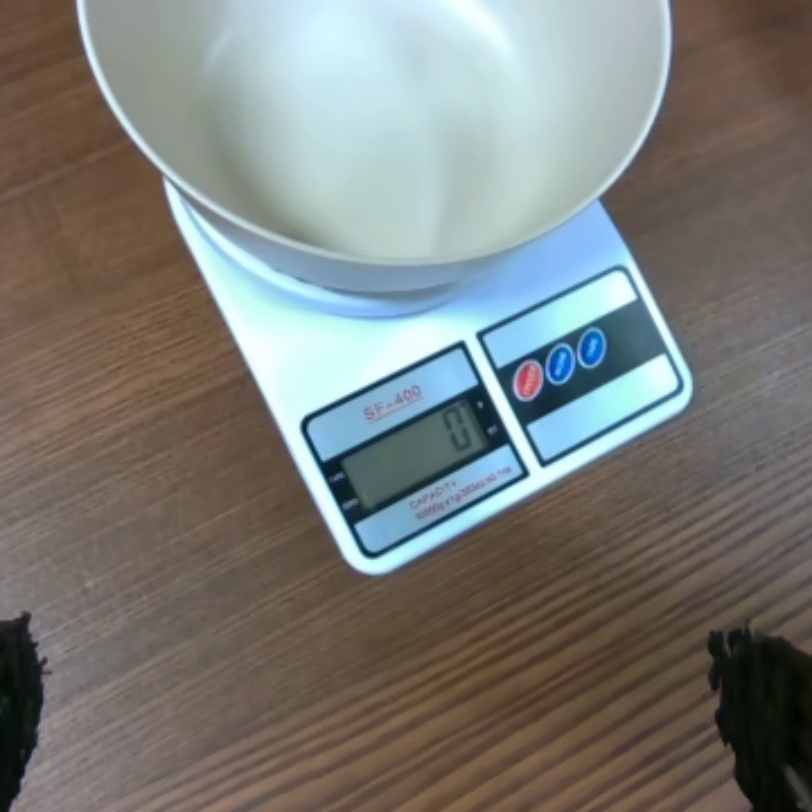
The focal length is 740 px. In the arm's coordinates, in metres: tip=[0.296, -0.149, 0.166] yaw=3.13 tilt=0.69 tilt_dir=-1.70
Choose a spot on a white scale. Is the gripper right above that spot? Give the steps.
White scale: at (447, 404)
Where the gripper would land: (345, 607)
Gap right in the image ~ 0.035 m
Gap up in the image ~ 0.072 m
Image right, in the arm's axes = (cos(yaw), sin(yaw)) = (cos(3.13), sin(3.13)) = (-1.000, 0.012)
Image up, in the arm's axes = (-sin(yaw), cos(yaw)) = (-0.012, -1.000)
Move = gap right * image right + gap up * image up = 0.035 * (-1.000, 0.012) + 0.072 * (-0.012, -1.000) = (-0.036, -0.072) m
New position = tip + move = (0.296, -0.149) + (-0.036, -0.072) = (0.260, -0.221) m
Length of the move = sqrt((-0.036)**2 + (-0.072)**2) = 0.080 m
Lined up (within 0.02 m)? 0.080 >= 0.02, so no
